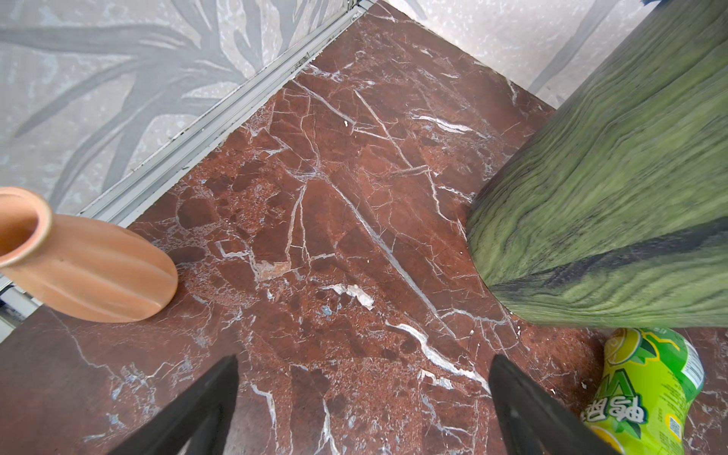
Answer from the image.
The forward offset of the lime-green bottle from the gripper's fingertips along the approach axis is 94 mm.
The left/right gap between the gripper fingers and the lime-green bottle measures 282 mm right.
